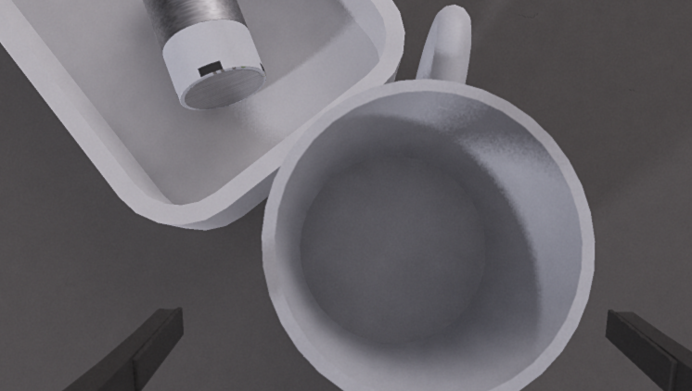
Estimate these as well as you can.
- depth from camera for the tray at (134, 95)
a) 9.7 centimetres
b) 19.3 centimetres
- b) 19.3 centimetres
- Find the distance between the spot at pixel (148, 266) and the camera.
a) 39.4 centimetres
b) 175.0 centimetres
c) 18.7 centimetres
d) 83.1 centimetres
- c) 18.7 centimetres
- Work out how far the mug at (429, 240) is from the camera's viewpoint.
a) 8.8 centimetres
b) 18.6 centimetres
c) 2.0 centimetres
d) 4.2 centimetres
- b) 18.6 centimetres
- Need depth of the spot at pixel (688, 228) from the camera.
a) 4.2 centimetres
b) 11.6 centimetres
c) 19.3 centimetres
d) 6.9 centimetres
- c) 19.3 centimetres
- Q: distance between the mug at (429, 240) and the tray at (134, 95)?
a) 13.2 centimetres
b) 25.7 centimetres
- a) 13.2 centimetres
